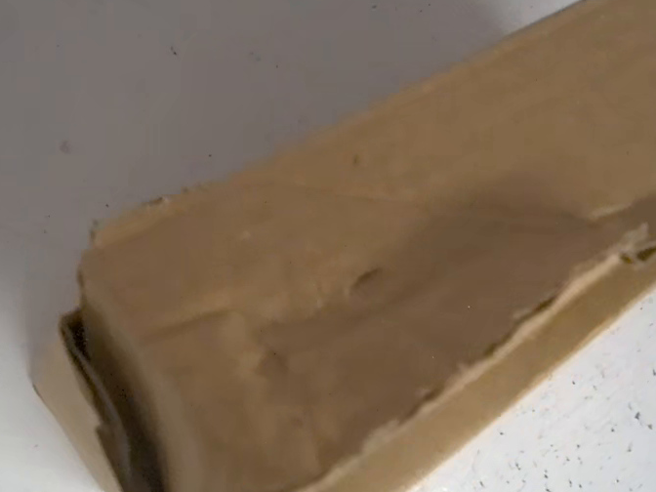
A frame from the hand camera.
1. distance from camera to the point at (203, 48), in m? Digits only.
0.293
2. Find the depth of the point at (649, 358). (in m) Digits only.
0.367
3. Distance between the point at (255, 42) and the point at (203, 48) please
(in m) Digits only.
0.024
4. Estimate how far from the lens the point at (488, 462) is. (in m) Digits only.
0.312
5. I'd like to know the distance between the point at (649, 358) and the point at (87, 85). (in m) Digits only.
0.310
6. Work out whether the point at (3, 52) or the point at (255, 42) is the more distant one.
point at (255, 42)
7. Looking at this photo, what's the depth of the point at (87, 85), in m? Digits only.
0.268
